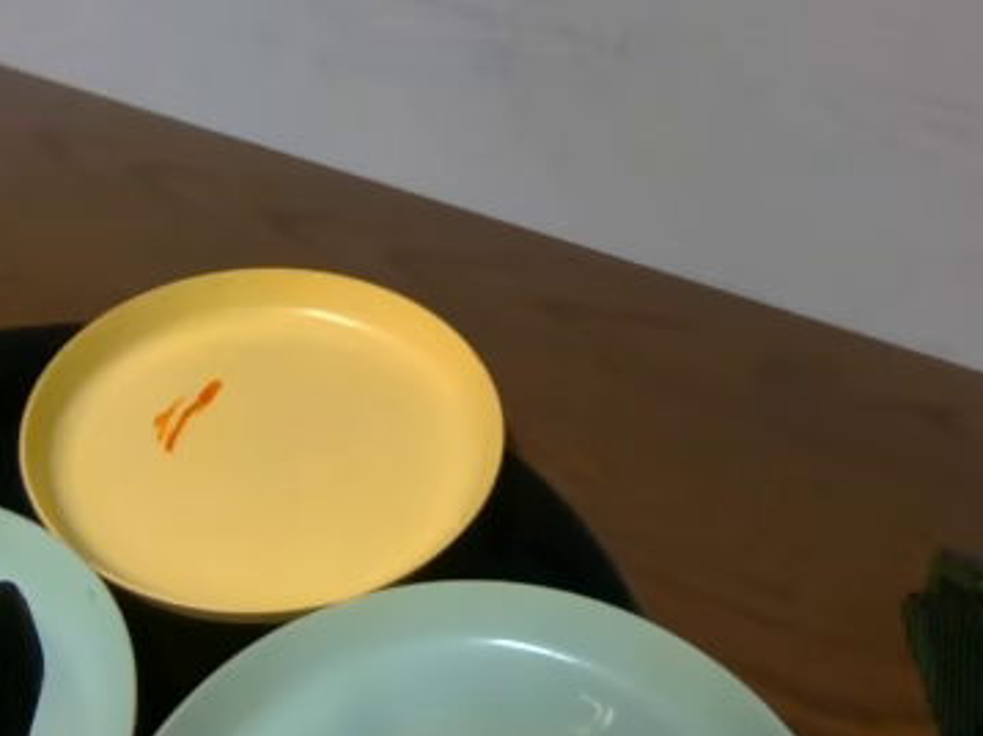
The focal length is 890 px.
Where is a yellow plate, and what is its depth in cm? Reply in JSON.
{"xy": [259, 501], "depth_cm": 33.3}
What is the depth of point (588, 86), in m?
0.57
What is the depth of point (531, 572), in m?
0.34
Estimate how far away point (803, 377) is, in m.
0.51
